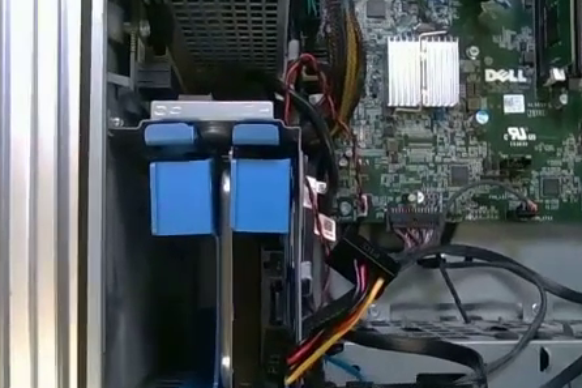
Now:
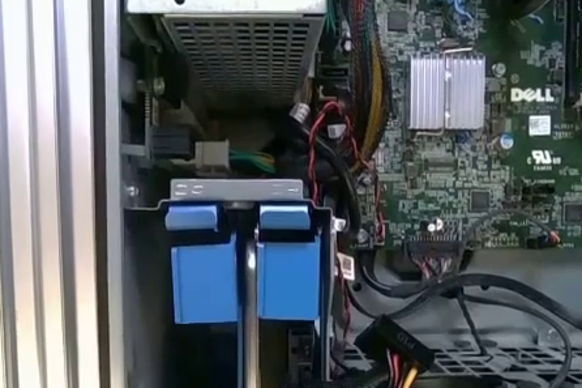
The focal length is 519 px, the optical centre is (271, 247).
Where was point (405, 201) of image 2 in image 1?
[386, 175]
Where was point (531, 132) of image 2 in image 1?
[506, 110]
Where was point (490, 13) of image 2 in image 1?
[462, 1]
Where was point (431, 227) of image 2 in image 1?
[411, 198]
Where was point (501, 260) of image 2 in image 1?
[482, 235]
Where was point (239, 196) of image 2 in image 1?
[214, 117]
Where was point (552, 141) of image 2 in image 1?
[527, 119]
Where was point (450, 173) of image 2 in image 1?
[430, 148]
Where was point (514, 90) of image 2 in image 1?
[488, 71]
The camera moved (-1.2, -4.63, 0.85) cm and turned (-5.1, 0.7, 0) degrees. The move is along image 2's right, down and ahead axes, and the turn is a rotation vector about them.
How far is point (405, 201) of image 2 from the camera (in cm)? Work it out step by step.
In image 1: (386, 175)
Lens distortion: small
With the camera's turn undone = (386, 175) rotated by (5.1, -0.7, 0) degrees = (381, 127)
Parallax in y = 127 − 201 = -74 px
Pixels from centre = 127 − 247 = -120 px
Depth = (focal length × move down − pixels from centre × move ahead) / parallax = (519 × (-4.63) − (-120) × 0.85) / (-74) = (-2402.97 − (-102)) / (-74) = -2300.97 / (-74) = 31.1 cm
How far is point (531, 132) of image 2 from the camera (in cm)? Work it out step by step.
In image 1: (506, 110)
Lens distortion: small
With the camera's turn undone = (506, 110) rotated by (5.1, -0.7, 0) degrees = (505, 60)
Parallax in y = 60 − 132 = -72 px
Pixels from centre = 60 − 247 = -187 px
Depth = (focal length × move down − pixels from centre × move ahead) / parallax = (519 × (-4.63) − (-187) × 0.85) / (-72) = (-2402.97 − (-158.95)) / (-72) = -2244.02 / (-72) = 31.2 cm
